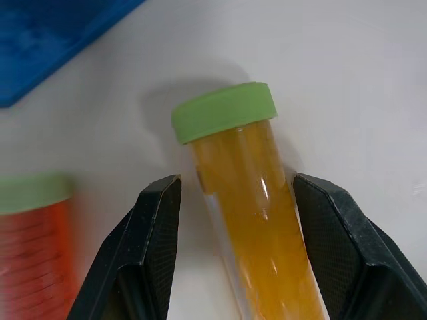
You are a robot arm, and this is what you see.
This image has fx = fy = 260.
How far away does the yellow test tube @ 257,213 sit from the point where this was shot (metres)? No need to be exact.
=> I'd estimate 0.09 metres.
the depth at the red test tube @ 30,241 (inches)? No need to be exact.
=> Looks like 4 inches.
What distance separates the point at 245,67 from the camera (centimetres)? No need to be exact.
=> Around 10 centimetres.
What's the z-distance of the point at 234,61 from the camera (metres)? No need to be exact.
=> It's about 0.10 metres away.
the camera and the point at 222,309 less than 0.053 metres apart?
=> no
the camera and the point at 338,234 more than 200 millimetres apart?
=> no
